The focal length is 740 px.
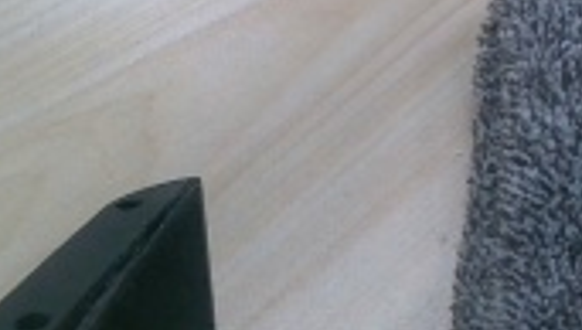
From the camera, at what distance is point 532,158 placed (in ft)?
0.43

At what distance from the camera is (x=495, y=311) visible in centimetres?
12.1

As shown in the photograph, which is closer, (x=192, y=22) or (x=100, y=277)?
(x=100, y=277)

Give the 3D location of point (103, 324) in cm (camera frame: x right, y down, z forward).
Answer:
(-1.7, 1.5, 7.4)

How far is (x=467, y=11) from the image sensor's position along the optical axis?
0.612 ft

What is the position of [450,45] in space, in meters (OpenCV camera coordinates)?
(0.040, -0.030, 0.181)

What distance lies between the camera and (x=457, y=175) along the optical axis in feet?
0.53

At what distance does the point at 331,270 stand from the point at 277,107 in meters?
0.04

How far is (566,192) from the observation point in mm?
128

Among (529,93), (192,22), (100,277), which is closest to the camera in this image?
(100,277)

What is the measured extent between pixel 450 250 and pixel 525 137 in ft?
0.10

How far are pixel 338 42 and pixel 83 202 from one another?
7.1 cm

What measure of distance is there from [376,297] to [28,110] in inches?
3.79

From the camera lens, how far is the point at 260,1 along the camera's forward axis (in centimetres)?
19.8

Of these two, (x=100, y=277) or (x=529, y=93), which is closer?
(x=100, y=277)

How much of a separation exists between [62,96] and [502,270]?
0.381 ft

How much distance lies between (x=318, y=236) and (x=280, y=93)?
40 millimetres

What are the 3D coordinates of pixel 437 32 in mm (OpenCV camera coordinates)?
(37, -34, 184)

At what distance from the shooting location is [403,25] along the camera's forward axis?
0.19 metres

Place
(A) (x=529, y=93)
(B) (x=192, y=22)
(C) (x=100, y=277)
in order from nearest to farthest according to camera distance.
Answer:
(C) (x=100, y=277)
(A) (x=529, y=93)
(B) (x=192, y=22)

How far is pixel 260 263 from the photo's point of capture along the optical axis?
0.16 metres

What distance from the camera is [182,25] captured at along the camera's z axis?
19.7 cm
